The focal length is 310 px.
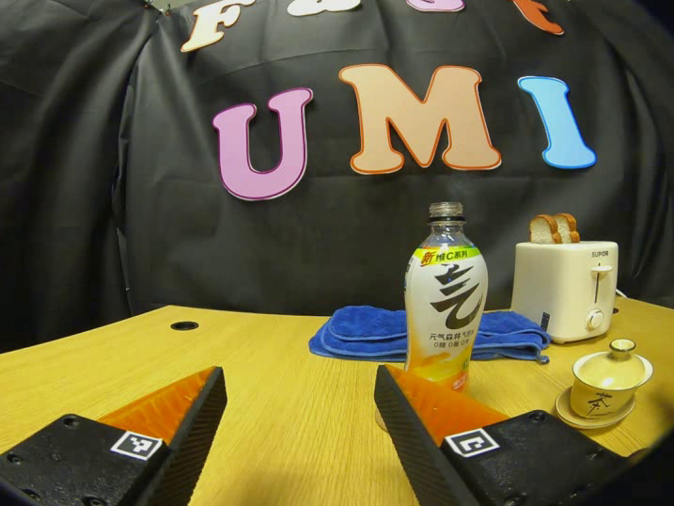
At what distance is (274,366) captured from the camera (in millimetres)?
400

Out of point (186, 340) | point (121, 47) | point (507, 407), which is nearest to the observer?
point (507, 407)

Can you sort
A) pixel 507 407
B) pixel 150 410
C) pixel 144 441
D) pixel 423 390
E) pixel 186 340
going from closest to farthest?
pixel 144 441
pixel 150 410
pixel 423 390
pixel 507 407
pixel 186 340

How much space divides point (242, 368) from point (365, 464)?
25.3 centimetres

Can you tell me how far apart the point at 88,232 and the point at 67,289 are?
199mm

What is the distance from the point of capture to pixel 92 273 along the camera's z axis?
2.165 feet

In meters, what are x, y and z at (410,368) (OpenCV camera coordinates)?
(0.067, 0.116, 0.245)

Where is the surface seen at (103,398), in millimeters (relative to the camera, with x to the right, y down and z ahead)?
(-267, 203, 236)

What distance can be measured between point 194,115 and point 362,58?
561 mm

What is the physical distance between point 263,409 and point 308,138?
70.7 centimetres

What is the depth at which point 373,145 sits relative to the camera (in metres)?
0.70

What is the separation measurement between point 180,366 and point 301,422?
223mm

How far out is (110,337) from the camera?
443 millimetres

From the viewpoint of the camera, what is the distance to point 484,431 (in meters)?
0.08

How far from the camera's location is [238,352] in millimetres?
448

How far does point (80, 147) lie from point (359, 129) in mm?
815

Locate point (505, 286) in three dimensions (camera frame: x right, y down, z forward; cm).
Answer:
(44.5, 10.3, 70.4)

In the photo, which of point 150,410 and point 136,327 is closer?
point 150,410

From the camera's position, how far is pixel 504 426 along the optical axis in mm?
76

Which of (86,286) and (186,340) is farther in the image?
(86,286)

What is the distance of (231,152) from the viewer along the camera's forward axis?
0.80 m

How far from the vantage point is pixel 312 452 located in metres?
0.21

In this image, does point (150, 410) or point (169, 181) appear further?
point (169, 181)
